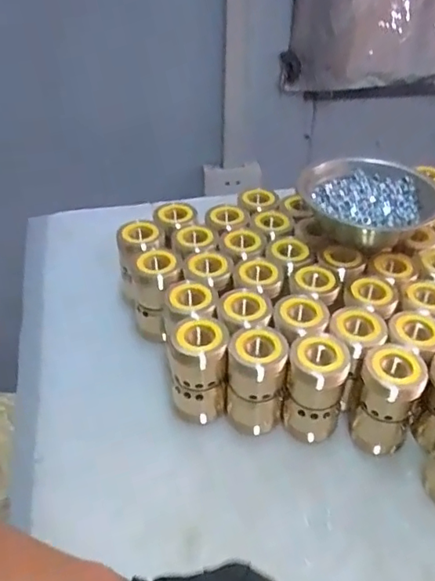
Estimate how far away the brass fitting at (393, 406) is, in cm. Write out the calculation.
Edge pixels: (405, 347), (363, 451)
True size: about 7.8 cm
Size in the image = sqrt((405 - 363)^2 + (451 - 347)^2) = 112 px
Focal length: about 540 px
Depth = focal length * true size / size in the image = 540 * 7.8 / 112 = 37.6 cm
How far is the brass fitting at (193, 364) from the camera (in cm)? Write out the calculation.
Edge pixels: (202, 317), (196, 423)
True size: about 7.7 cm
Size in the image = sqrt((202 - 196)^2 + (423 - 317)^2) = 106 px
Depth = focal length * true size / size in the image = 540 * 7.7 / 106 = 39.2 cm
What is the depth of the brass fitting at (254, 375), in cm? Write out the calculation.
Edge pixels: (259, 327), (256, 436)
True size: about 7.7 cm
Size in the image = sqrt((259 - 256)^2 + (436 - 327)^2) = 109 px
Depth = focal length * true size / size in the image = 540 * 7.7 / 109 = 38.1 cm
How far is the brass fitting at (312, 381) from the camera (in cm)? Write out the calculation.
Edge pixels: (323, 333), (309, 443)
True size: about 7.9 cm
Size in the image = sqrt((323 - 309)^2 + (443 - 333)^2) = 111 px
Depth = focal length * true size / size in the image = 540 * 7.9 / 111 = 38.4 cm
